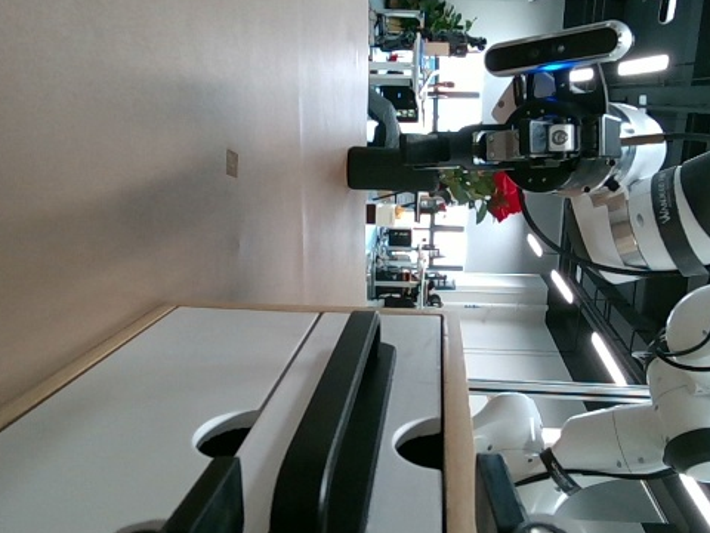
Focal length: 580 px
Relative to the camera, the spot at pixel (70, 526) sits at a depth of 195 millimetres.
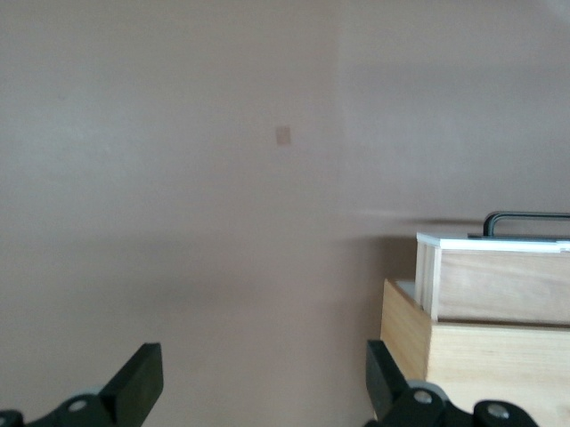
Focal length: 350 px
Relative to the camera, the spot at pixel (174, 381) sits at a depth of 626 millimetres.
